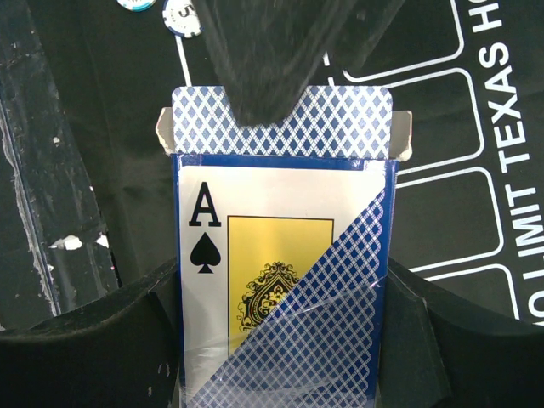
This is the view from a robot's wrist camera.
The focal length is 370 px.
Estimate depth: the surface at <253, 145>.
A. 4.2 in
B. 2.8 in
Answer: A
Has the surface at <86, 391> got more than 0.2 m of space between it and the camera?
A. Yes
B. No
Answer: B
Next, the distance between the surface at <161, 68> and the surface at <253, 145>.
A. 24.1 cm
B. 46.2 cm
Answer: A
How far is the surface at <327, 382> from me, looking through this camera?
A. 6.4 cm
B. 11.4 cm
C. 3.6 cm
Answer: B
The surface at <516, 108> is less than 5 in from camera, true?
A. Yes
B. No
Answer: B
